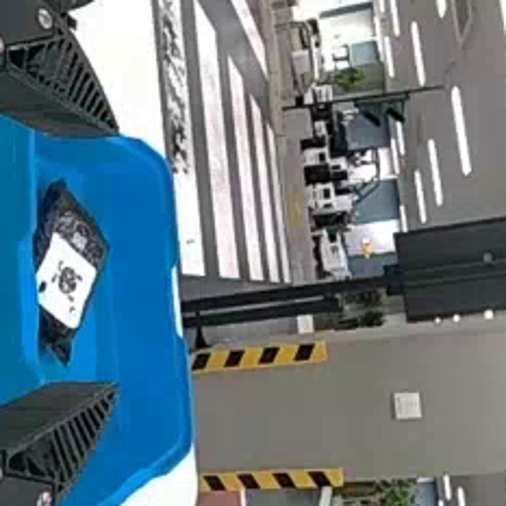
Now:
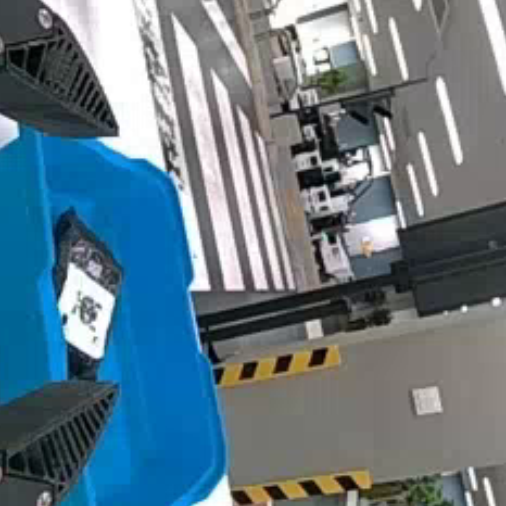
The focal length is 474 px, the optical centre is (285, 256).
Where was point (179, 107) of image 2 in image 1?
[192, 92]
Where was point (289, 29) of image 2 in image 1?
[311, 23]
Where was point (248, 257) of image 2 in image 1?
[246, 248]
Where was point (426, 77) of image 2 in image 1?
[443, 84]
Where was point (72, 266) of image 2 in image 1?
[57, 235]
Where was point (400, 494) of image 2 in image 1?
[374, 495]
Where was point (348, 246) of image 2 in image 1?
[348, 245]
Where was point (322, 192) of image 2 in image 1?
[327, 189]
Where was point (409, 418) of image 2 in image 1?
[387, 421]
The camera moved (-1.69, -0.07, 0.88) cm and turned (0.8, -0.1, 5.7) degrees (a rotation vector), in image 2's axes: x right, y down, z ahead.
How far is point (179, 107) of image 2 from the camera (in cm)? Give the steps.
Match in image 1: (192, 92)
Lens distortion: small
Corrected for the turn = (192, 92) rotated by (-0.8, 0.1, -5.7) degrees = (178, 109)
Disparity in y = 109 - 107 = 2 px, too small to triangulate
Depth ≈ 329.2 cm
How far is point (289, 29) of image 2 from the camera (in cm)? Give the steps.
Match in image 1: (311, 23)
Lens distortion: small
Corrected for the turn = (311, 23) rotated by (-0.8, 0.1, -5.7) degrees = (289, 30)
Disparity in y = 30 - 29 = 1 px, too small to triangulate
Depth ≈ 800.0 cm
